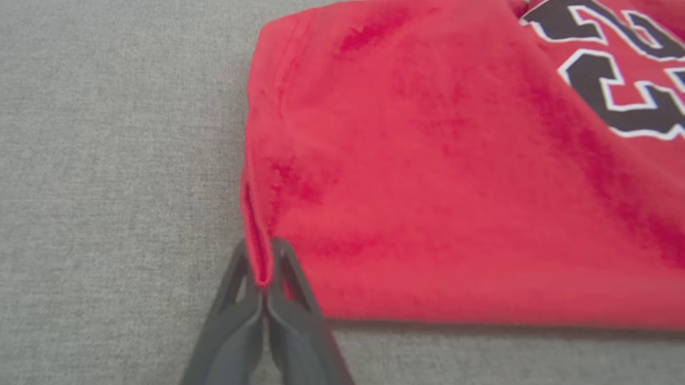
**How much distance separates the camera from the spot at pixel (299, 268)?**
8.9 centimetres

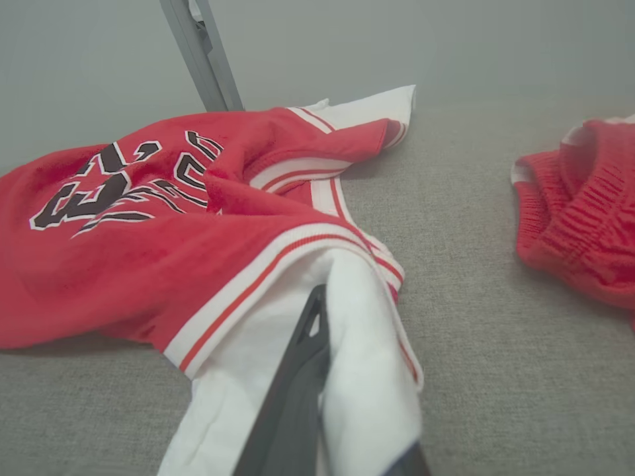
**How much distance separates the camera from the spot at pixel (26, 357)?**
16.9 centimetres

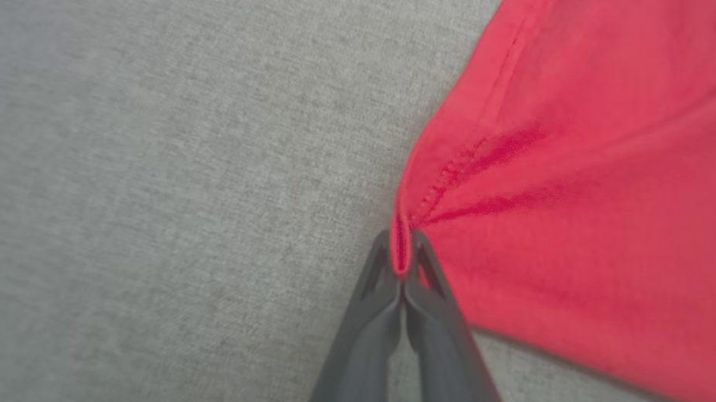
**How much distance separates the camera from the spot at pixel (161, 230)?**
10.5 centimetres

